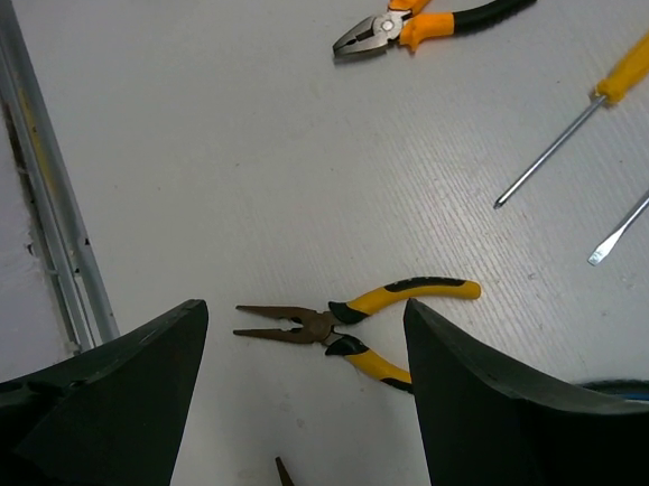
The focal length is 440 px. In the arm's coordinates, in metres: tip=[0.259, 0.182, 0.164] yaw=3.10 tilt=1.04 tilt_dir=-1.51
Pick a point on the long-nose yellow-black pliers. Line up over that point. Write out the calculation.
Long-nose yellow-black pliers: at (317, 326)
Going straight down, the gripper lands at: (351, 320)
Offset right in the picture ≈ -0.023 m
Offset up in the picture ≈ -0.004 m
Picture right, in the arm's axes = (cos(yaw), sin(yaw)) = (cos(3.10), sin(3.10)) = (-0.999, 0.042)
Picture up, in the arm's axes = (-sin(yaw), cos(yaw)) = (-0.042, -0.999)
Move = offset right × picture right + offset up × picture up = -0.023 × (-0.999, 0.042) + (-0.004) × (-0.042, -0.999) = (0.023, 0.003) m
New position = tip + move = (0.259, 0.182) + (0.023, 0.003) = (0.282, 0.185) m
Length of the move = √(0.023² + 0.003²) = 0.023 m
Lined up before moving (within 0.02 m)? 0.023 ≥ 0.02, so no
